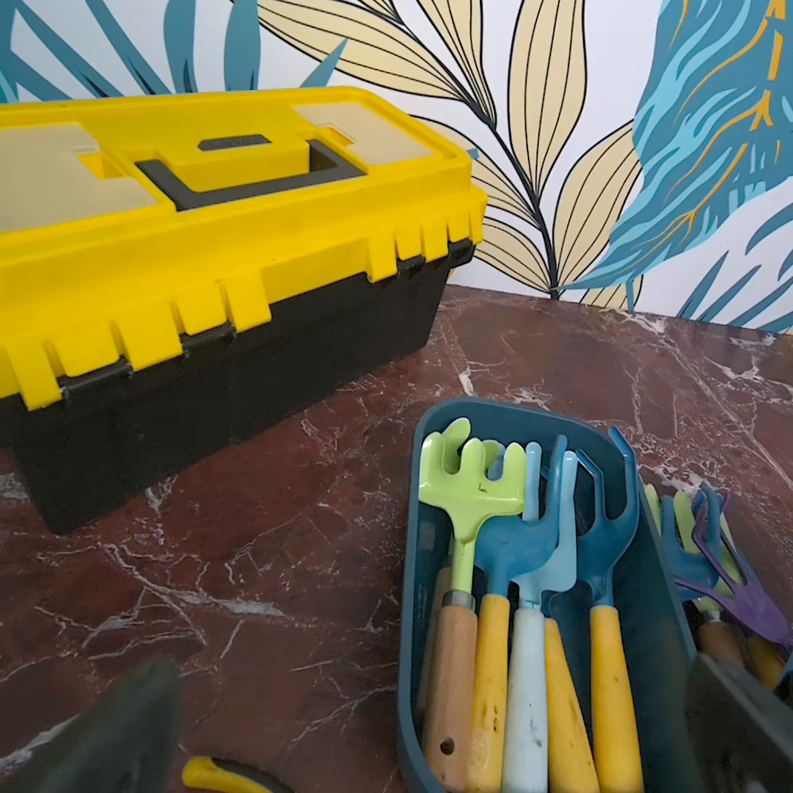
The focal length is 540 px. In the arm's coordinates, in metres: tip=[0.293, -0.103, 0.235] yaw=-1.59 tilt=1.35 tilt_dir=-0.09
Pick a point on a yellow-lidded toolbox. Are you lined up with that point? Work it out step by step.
Yellow-lidded toolbox: pixel (154, 268)
Spot straight below the gripper: below the image
Error right in the image ~ -0.120 m
Error up in the image ~ 0.189 m
Image right, in the arm's axes = (cos(yaw), sin(yaw)) = (cos(-1.59), sin(-1.59)) = (-0.019, -1.000)
Image up, in the arm's axes = (-sin(yaw), cos(yaw)) = (1.000, -0.019)
Move = error right * image right + error up * image up = -0.120 * (-0.019, -1.000) + 0.189 * (1.000, -0.019) = (0.191, 0.116) m
New position = tip + move = (0.293, -0.103) + (0.191, 0.116) = (0.484, 0.013) m
Length of the move = sqrt(0.191**2 + 0.116**2) = 0.223 m
Lined up (within 0.02 m)? 0.223 >= 0.02, so no
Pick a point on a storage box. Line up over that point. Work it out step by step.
Storage box: pixel (658, 643)
Spot straight below the gripper: below the image
Error right in the image ~ 0.189 m
Error up in the image ~ 0.108 m
Image right, in the arm's axes = (cos(yaw), sin(yaw)) = (cos(-1.59), sin(-1.59)) = (-0.019, -1.000)
Image up, in the arm's axes = (-sin(yaw), cos(yaw)) = (1.000, -0.019)
Move = error right * image right + error up * image up = 0.189 * (-0.019, -1.000) + 0.108 * (1.000, -0.019) = (0.104, -0.191) m
New position = tip + move = (0.293, -0.103) + (0.104, -0.191) = (0.397, -0.294) m
Length of the move = sqrt(0.104**2 + (-0.191)**2) = 0.217 m
Lined up before the move (within 0.02 m)? 0.217 >= 0.02, so no
